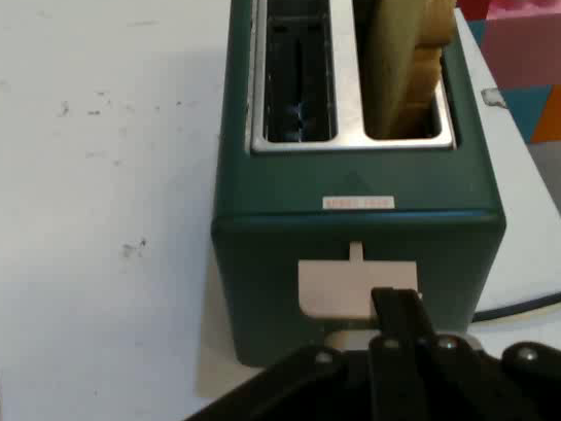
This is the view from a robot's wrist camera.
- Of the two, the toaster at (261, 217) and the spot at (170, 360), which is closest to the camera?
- the toaster at (261, 217)
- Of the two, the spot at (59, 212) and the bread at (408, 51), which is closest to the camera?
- the bread at (408, 51)
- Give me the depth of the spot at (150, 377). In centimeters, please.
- 38.4 cm from the camera.
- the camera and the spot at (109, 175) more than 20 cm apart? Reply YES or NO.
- YES
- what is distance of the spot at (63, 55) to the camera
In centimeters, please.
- 57.6 cm or so.
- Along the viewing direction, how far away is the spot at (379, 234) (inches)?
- That's 10.3 in.
